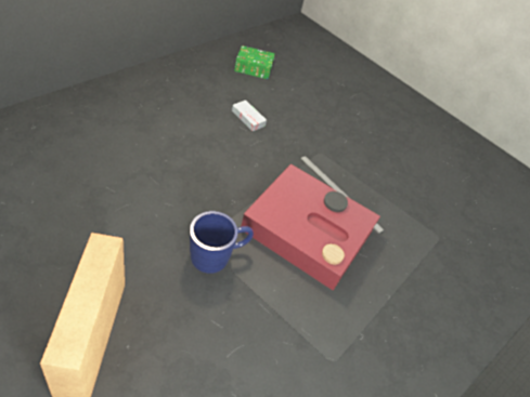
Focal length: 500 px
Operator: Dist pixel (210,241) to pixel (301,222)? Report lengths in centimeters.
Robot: 18
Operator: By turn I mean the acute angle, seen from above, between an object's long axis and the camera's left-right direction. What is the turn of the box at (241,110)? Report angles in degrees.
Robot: 51
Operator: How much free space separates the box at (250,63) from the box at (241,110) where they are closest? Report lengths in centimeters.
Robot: 14
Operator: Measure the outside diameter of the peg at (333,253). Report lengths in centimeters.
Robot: 4
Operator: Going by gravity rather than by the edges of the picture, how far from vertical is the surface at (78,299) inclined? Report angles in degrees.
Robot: 90
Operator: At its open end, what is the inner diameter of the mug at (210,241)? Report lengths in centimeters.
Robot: 8
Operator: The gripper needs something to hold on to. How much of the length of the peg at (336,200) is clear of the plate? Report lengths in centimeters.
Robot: 1
